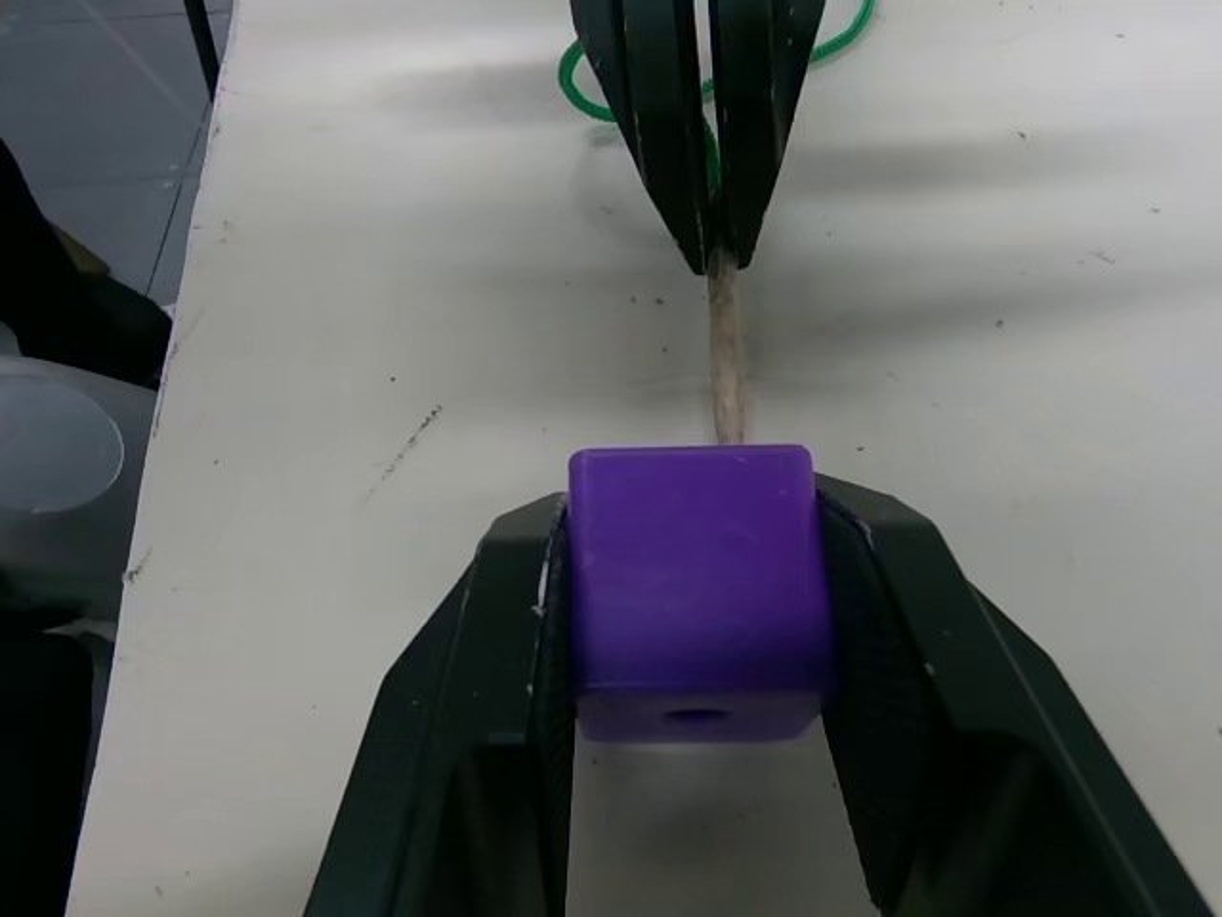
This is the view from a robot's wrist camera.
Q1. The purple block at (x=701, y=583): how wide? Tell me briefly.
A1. Somewhere near 2.7 cm.

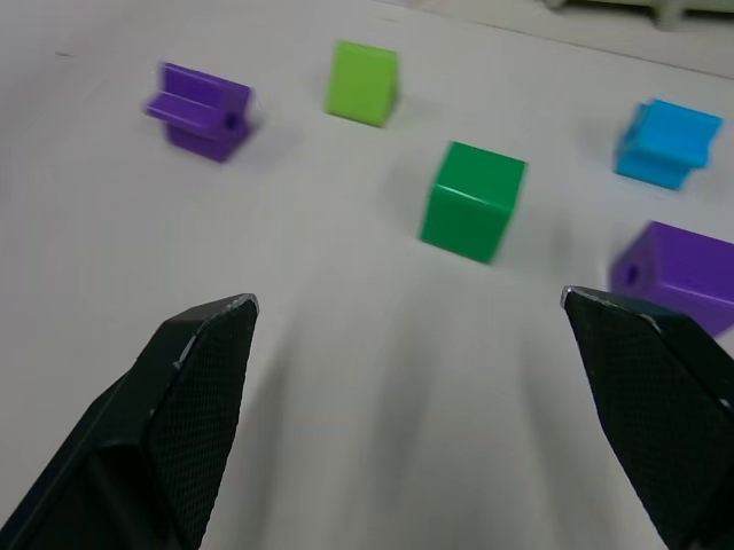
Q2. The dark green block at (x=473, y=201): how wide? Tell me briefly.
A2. Somewhere near 2.7 cm.

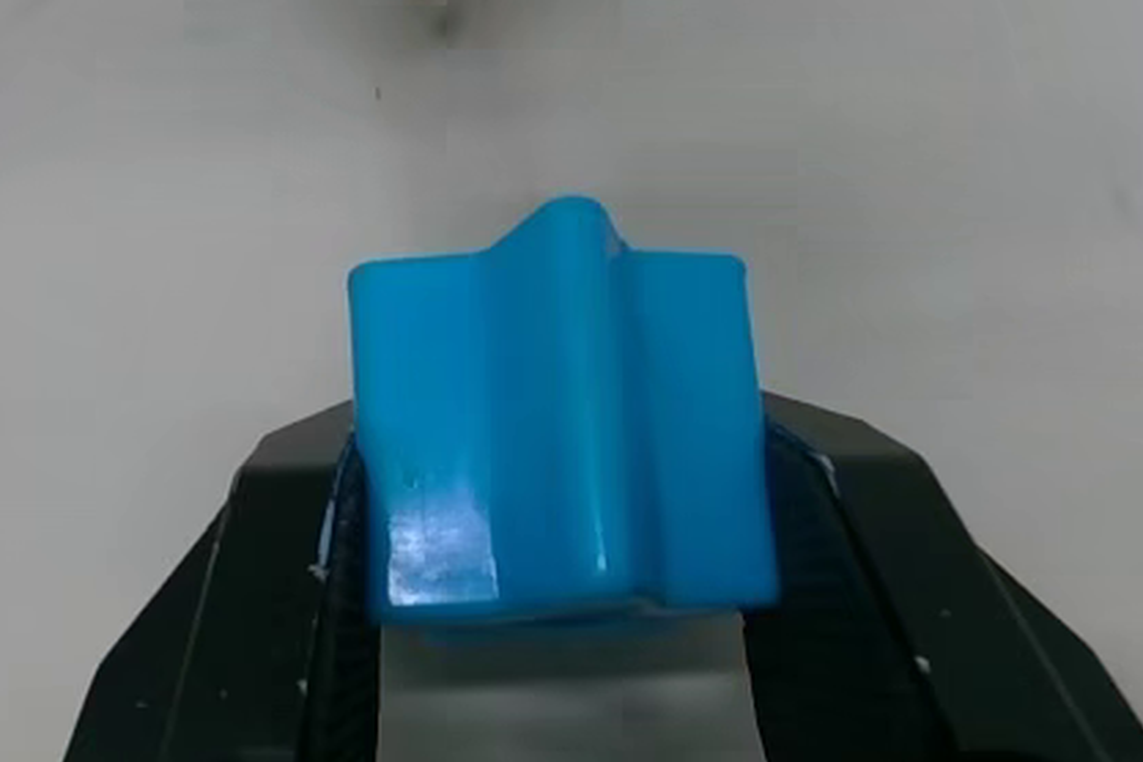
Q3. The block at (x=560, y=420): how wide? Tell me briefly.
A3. Somewhere near 3.1 cm.

